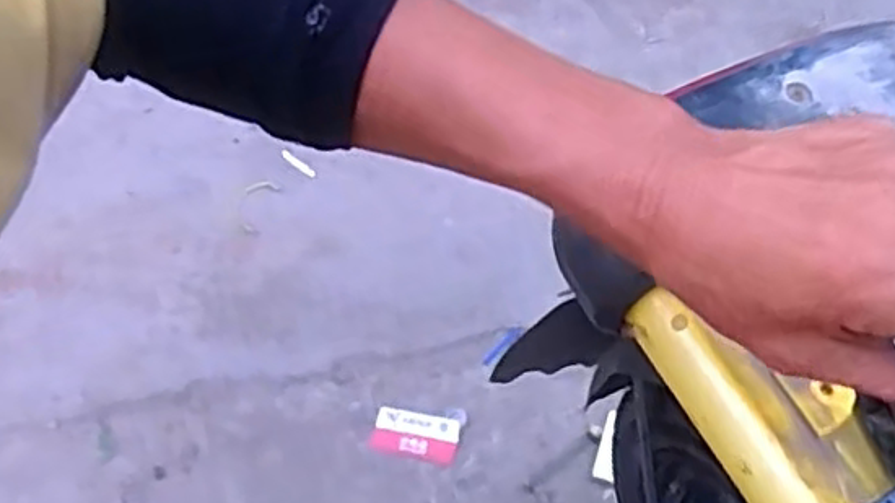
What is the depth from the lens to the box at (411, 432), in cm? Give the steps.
Edge pixels: (374, 424), (460, 442)
Physical size across the line of sight ≈ 9.3 cm
Size in the image = √((460 - 374)² + (442 - 424)²) = 88 px
Focal length ≈ 970 px
Distance = focal length · physical size / size in the image = 970 · 9.3 / 88 = 102.5 cm
